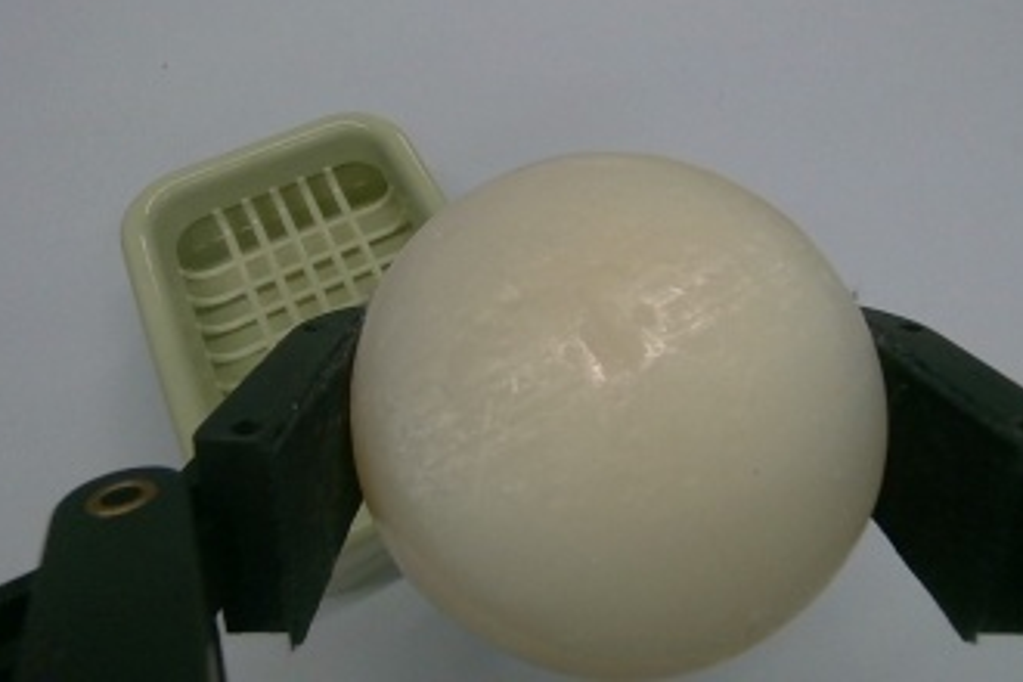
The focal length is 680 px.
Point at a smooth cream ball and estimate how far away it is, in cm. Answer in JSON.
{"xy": [618, 401], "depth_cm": 6.9}
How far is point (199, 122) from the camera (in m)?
0.245
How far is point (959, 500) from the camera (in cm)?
7.3
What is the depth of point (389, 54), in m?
0.264
